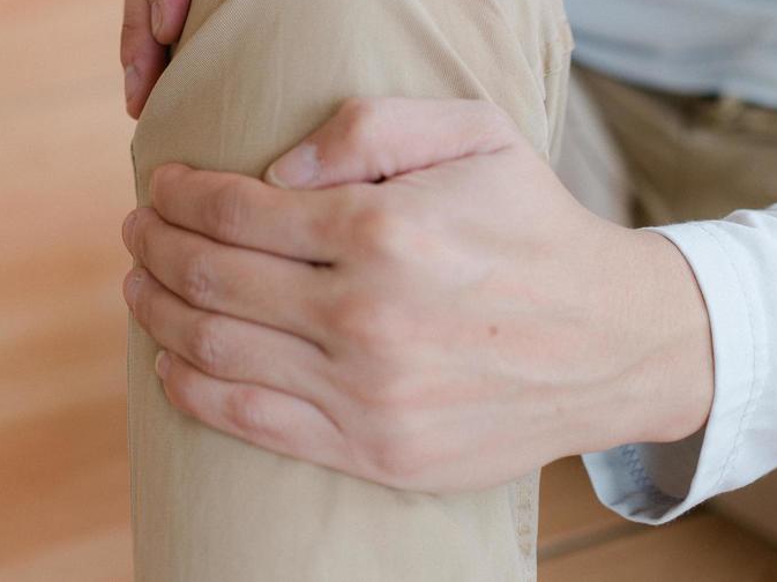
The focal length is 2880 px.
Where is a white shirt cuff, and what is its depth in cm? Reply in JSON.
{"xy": [733, 394], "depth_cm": 95.2}
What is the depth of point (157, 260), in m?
0.95
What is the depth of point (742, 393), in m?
0.95
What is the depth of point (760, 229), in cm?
95.9
